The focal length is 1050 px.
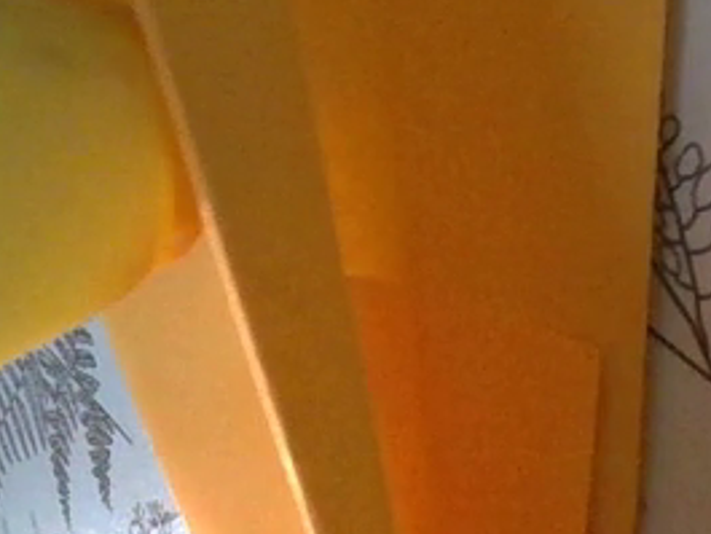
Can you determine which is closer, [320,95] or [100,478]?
[320,95]

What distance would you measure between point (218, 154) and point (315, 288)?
12 millimetres

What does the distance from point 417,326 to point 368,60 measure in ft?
0.073

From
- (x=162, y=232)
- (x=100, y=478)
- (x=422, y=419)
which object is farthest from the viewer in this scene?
(x=100, y=478)

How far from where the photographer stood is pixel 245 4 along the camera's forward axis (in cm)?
7.2

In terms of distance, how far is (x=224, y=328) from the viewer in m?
0.120

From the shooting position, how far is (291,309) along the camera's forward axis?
0.235 feet

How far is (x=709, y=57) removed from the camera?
0.067 metres

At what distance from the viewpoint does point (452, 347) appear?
8.6cm

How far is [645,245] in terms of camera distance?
7.2 cm

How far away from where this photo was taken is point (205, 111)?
2.68 inches

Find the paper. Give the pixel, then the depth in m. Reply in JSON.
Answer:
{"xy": [360, 189], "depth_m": 0.090}

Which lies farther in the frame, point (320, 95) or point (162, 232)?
point (320, 95)

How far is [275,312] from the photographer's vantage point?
0.071 meters

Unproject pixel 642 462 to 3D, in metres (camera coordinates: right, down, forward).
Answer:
(0.021, 0.014, 0.074)

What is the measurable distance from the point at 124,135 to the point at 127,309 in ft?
0.258

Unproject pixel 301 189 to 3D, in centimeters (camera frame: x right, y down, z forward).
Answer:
(-0.4, -0.5, 7.4)
